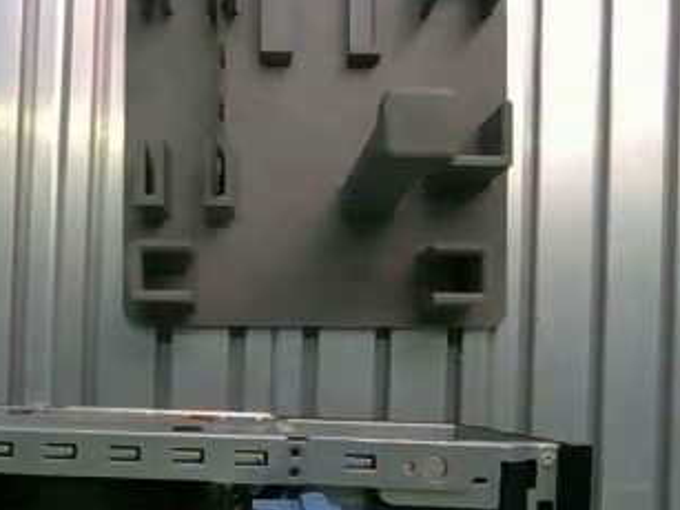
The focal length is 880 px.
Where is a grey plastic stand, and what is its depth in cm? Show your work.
Location: (322, 114)
Endpoints: (127, 124), (510, 124)
Size in the image = 510 - 127 = 383 px
Physical size ≈ 20.0 cm
Distance from the camera = focal length * physical size / size in the image = 880 * 20.0 / 383 = 46.0 cm
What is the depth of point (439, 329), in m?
0.479
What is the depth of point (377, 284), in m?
0.474
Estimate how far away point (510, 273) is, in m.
0.483
